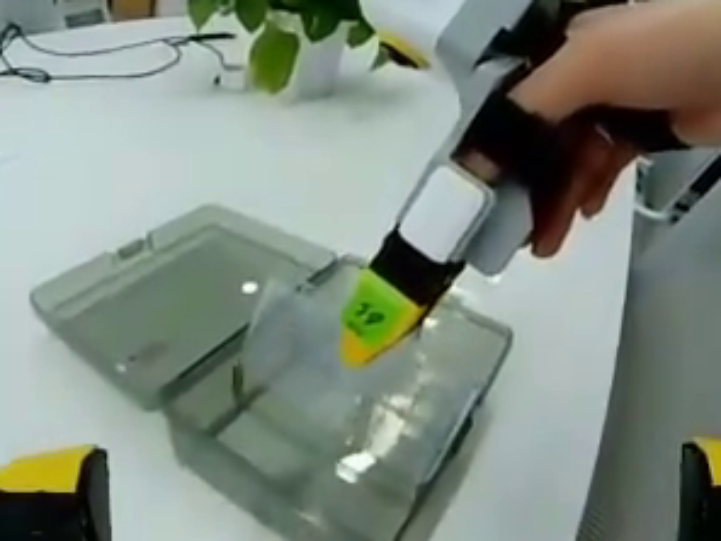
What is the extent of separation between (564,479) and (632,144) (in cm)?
18.2

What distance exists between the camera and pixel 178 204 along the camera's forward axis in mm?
414

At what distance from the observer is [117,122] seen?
1.764ft

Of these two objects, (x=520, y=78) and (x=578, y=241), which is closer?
(x=520, y=78)

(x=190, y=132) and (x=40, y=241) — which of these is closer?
(x=40, y=241)

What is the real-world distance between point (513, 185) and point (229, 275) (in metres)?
0.20

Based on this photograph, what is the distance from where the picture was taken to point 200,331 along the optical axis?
0.26 m

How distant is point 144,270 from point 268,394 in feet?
0.37

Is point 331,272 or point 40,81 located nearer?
point 331,272

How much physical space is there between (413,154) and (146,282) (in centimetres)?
40.5

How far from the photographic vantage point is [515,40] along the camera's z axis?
15.8cm

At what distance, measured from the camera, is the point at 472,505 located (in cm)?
23.3

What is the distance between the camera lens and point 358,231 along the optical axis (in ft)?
1.42

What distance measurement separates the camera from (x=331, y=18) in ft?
2.07

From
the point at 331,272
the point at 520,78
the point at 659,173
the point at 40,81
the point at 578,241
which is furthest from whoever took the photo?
the point at 659,173

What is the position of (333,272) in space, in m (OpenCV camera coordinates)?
(-0.016, 0.001, 0.309)

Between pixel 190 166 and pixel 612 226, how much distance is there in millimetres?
476

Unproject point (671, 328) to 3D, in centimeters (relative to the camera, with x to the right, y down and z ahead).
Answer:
(23.5, 4.9, 33.6)

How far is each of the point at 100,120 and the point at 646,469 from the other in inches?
24.72

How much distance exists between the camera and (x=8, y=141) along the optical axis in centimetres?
44.9

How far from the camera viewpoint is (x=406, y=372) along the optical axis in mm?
304

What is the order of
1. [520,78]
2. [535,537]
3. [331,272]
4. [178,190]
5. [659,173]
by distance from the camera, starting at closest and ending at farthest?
[520,78] < [535,537] < [331,272] < [178,190] < [659,173]

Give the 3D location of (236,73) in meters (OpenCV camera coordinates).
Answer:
(-0.206, -0.317, 0.773)
